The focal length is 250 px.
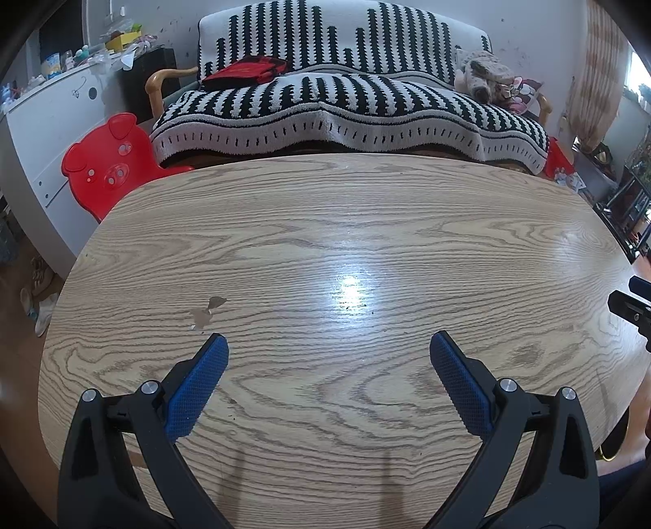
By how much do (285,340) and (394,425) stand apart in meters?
0.113

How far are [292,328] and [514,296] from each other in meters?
0.246

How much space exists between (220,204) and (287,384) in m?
0.255

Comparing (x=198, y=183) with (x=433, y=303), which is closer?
(x=433, y=303)

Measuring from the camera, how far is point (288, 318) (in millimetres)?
216

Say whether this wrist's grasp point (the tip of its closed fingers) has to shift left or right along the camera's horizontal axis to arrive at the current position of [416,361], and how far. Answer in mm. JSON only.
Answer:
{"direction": "right", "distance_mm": 75}

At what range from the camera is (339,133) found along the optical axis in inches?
27.75

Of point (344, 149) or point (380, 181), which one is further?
point (344, 149)

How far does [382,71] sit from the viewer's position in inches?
35.95

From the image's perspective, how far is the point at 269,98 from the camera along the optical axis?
0.643 meters

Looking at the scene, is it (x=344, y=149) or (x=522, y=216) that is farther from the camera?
(x=344, y=149)

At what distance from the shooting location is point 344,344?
0.656 ft

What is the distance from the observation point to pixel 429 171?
380mm

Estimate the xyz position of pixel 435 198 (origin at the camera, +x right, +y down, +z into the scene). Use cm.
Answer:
(15.6, -9.4, 32.9)

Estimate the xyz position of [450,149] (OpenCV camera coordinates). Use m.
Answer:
(0.445, -0.409, 0.753)

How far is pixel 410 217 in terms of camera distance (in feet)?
0.987

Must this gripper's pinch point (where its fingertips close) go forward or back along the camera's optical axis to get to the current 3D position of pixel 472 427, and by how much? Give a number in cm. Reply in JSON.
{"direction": "back", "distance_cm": 7.0}

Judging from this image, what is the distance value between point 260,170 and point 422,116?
0.616 metres

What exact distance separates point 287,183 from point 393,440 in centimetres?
33.4

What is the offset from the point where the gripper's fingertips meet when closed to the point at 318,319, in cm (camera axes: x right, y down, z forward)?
(-0.7, 1.4, 8.5)

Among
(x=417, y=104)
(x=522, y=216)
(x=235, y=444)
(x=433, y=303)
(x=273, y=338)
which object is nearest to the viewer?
(x=235, y=444)

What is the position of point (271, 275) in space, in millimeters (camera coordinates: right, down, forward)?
(-55, 12, 245)

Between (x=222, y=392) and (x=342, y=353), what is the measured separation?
105mm

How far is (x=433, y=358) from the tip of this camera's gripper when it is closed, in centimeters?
5.8

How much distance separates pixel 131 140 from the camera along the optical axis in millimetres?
558

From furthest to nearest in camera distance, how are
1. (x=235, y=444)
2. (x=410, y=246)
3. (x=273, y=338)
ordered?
(x=410, y=246) > (x=273, y=338) > (x=235, y=444)

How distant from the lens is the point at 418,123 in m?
0.690
